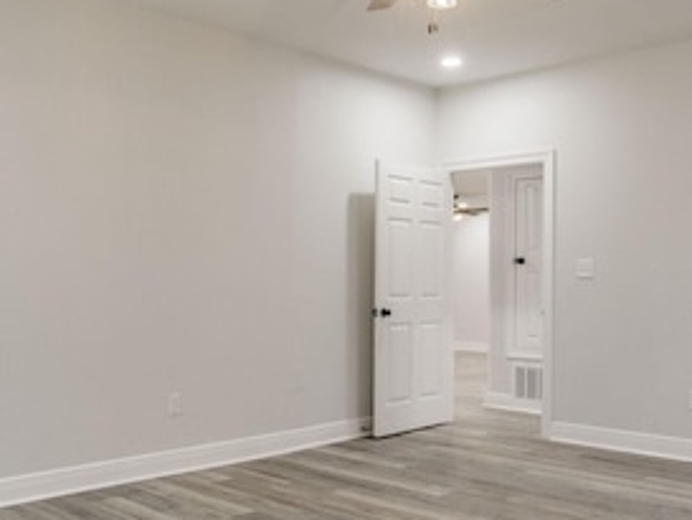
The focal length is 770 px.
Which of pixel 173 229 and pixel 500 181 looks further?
pixel 500 181

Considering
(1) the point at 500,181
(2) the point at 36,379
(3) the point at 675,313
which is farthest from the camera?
(1) the point at 500,181

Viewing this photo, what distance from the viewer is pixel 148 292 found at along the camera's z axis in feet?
15.3

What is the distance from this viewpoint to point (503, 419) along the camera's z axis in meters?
6.54

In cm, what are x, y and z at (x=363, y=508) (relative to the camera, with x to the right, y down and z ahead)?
(9, 130, 394)

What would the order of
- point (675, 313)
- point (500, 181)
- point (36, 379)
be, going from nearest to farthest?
point (36, 379) < point (675, 313) < point (500, 181)

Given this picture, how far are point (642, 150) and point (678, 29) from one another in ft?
2.70

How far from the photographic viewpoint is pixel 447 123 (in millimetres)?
6643

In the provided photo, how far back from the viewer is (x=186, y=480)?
449 centimetres

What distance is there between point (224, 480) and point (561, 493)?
1.95 meters

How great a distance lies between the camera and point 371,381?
5.94m

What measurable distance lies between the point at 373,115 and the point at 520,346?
105 inches

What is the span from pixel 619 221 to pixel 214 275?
289 cm

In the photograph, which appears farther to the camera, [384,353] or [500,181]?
[500,181]

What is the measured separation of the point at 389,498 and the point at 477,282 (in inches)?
333

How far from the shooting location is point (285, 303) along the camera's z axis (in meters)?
5.41

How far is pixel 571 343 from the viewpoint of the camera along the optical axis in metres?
5.70

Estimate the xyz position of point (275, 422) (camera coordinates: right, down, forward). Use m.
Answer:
(-0.49, 1.13, 5.29)

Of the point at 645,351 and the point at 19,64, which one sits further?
the point at 645,351

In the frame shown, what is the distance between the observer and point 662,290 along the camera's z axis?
5.30m

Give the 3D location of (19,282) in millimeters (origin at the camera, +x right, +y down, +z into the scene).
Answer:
(-1737, 129, 4099)

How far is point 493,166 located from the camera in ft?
20.5

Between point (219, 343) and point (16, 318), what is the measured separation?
132 centimetres
